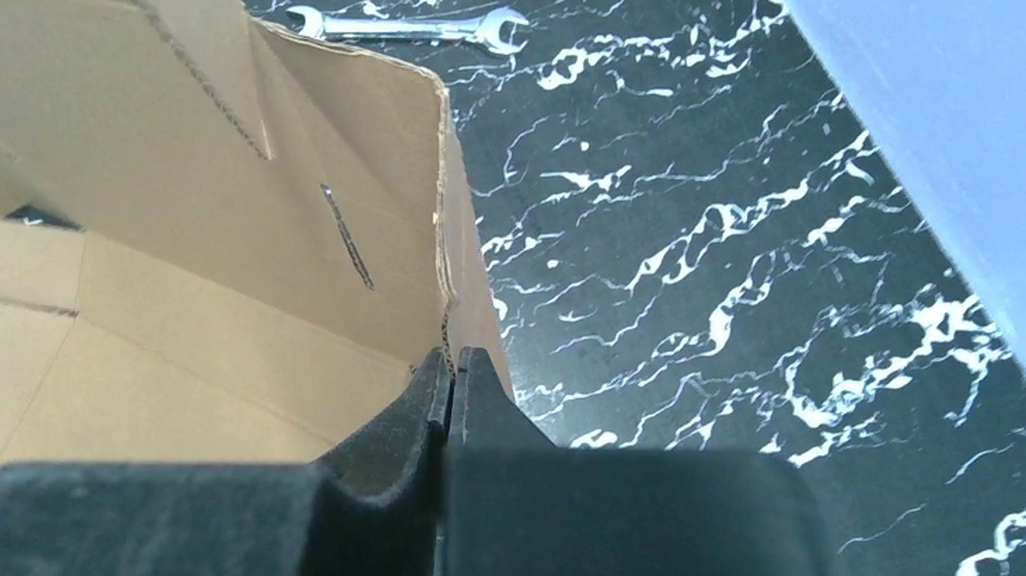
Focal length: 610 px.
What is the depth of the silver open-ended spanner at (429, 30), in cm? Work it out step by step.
Physical size ≈ 14.7 cm
Edges: (301, 30), (500, 31)
Size in the image = √((500 − 301)² + (31 − 30)²) = 199 px
Depth = focal length × physical size ÷ size in the image = 610 × 14.7 ÷ 199 = 45.1 cm
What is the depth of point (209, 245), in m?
0.332
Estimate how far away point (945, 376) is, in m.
0.413
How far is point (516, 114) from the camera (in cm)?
44.2
